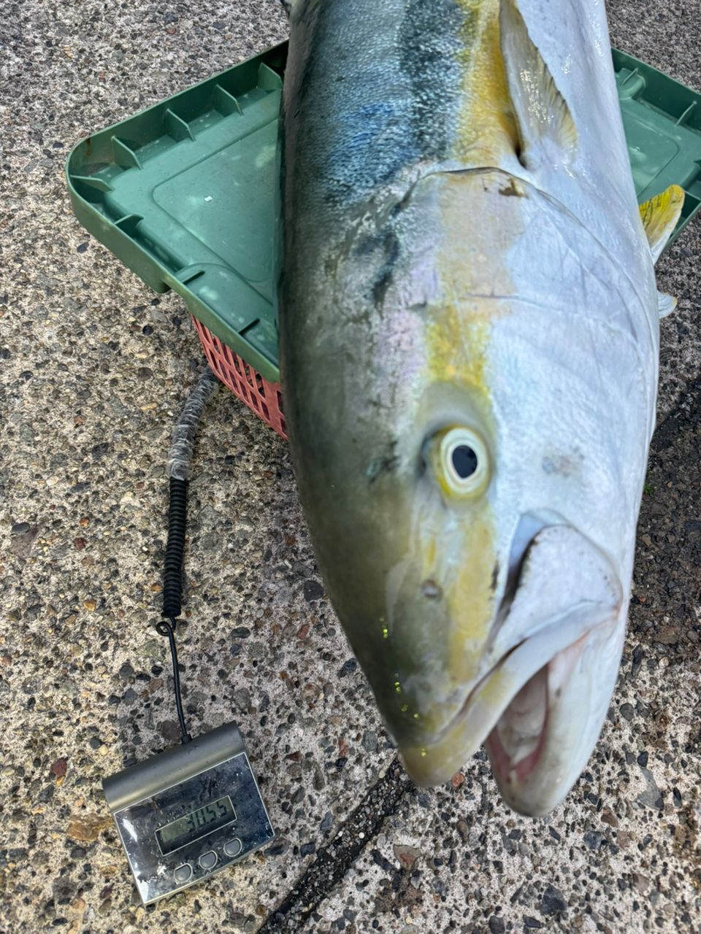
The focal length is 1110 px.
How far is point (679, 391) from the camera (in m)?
0.808
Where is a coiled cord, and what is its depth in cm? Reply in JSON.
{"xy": [179, 524], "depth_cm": 70.5}
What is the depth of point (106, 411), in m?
0.769
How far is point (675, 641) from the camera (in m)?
0.700
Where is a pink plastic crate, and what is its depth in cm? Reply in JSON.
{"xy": [244, 380], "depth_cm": 68.5}
